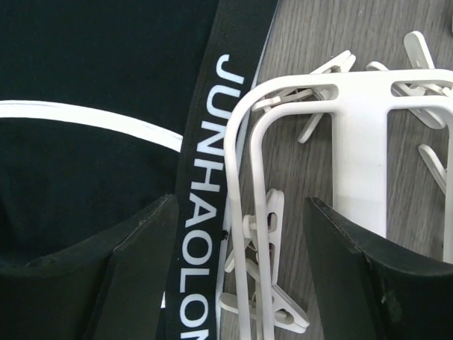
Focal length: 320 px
Prompt: What's the spacing between the jaw tips and the underwear?
Response: 11 cm

Prompt: How far to the side of the end effector does the small clip seen at [427, 153] lie?
Response: 10 cm to the right

Prompt: By how much should the gripper move forward to bring its tips level with the small clip seen at [427, 153]?
Response: 4 cm

